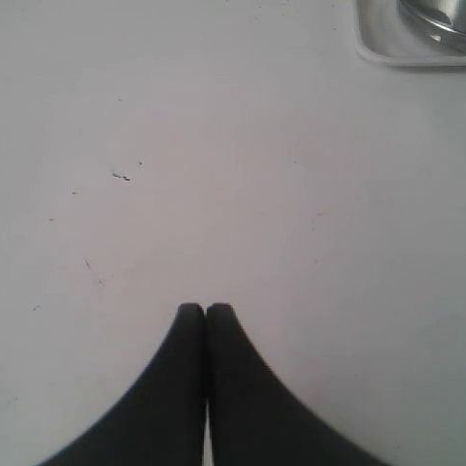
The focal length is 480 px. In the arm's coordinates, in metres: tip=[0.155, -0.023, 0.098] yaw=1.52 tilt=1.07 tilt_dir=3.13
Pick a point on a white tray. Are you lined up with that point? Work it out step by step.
White tray: pixel (385, 41)
Spot straight below the gripper: (216, 457)
Offset right in the picture ≈ 0.143 m
Offset up in the picture ≈ 0.303 m
Picture right, in the arm's axes = (cos(yaw), sin(yaw)) = (cos(1.52), sin(1.52)) = (0.051, 0.999)
Picture up, in the arm's axes = (-sin(yaw), cos(yaw)) = (-0.999, 0.051)
Move = offset right × picture right + offset up × picture up = 0.143 × (0.051, 0.999) + 0.303 × (-0.999, 0.051) = (-0.295, 0.158) m
Target = tip + move = (0.155, -0.023) + (-0.295, 0.158) = (-0.140, 0.135) m
Distance to move = √((-0.295)² + 0.158²) = 0.335 m
Lined up (within 0.02 m)? 0.335 ≥ 0.02, so no
